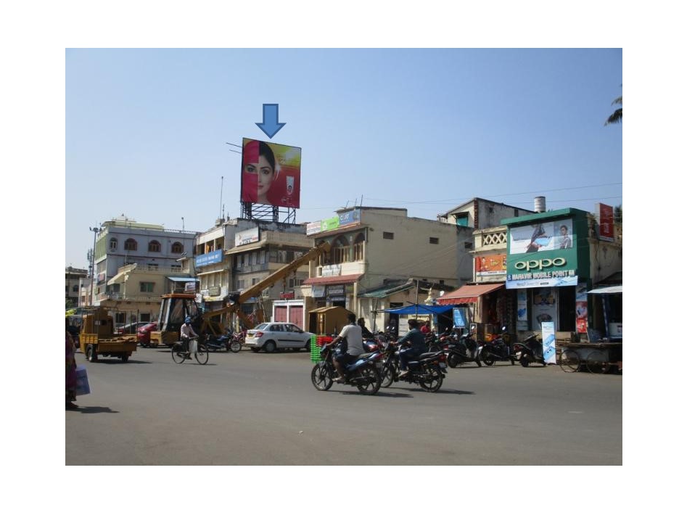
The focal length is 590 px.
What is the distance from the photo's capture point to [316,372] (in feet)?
44.8

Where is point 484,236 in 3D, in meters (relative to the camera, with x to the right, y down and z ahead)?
(6.74, -0.99, 28.46)

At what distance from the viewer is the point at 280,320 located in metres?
42.7

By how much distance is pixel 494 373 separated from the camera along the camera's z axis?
1838 centimetres

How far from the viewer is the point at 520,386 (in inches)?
569

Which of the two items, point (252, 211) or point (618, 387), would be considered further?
point (252, 211)

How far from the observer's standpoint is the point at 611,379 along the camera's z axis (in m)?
16.4

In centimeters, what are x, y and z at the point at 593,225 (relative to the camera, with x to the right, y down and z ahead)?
(998, -126, 2376)

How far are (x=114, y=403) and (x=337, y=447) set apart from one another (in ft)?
17.0

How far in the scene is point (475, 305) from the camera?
27468mm

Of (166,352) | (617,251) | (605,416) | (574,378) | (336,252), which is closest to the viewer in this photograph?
(605,416)

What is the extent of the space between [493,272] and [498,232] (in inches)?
74.2

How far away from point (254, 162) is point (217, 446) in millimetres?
41842

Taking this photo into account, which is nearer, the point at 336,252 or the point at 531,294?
the point at 531,294

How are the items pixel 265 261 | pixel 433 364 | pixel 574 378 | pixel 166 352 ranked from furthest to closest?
pixel 265 261 > pixel 166 352 > pixel 574 378 > pixel 433 364

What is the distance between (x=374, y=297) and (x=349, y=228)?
16.5 ft

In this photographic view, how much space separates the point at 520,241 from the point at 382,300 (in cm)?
1015

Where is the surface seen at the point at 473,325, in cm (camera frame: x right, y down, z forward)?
(568, 297, 2600)

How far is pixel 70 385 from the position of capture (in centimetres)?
928

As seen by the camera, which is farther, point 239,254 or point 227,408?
point 239,254

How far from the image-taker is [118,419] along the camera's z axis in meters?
8.47

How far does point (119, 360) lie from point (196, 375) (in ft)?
25.4

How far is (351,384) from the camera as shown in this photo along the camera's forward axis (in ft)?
41.6
